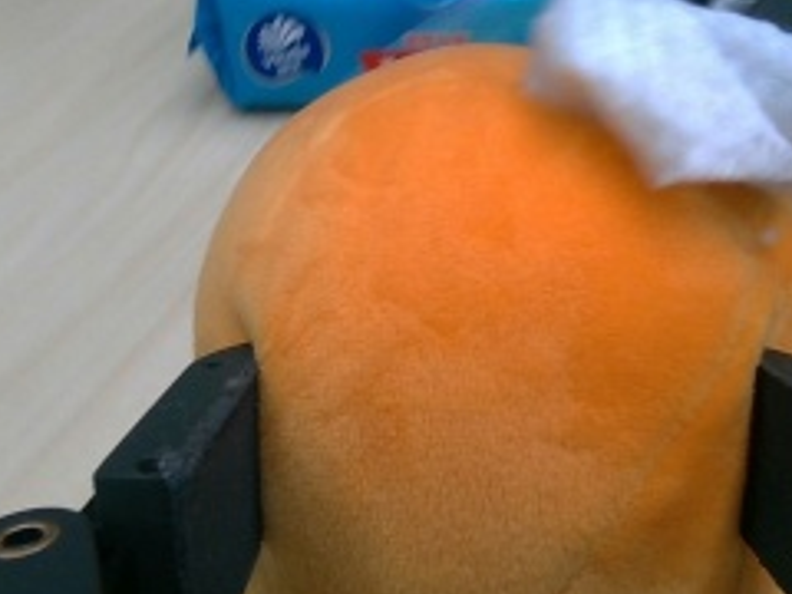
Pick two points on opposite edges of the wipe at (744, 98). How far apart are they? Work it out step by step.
Actual span ~ 1.9 cm
Endpoints: (732, 179), (757, 22)
Span in pixels = sqrt((757 - 732)**2 + (179 - 22)**2) = 159 px
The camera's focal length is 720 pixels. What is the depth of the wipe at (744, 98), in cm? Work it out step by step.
Distance = focal length * actual span / span in pixels = 720 * 1.9 / 159 = 8.6 cm
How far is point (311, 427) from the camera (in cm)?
8.1
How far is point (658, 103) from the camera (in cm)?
8.6
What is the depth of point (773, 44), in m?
0.084
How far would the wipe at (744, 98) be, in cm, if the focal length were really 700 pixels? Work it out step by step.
Distance = focal length * actual span / span in pixels = 700 * 1.9 / 159 = 8.4 cm
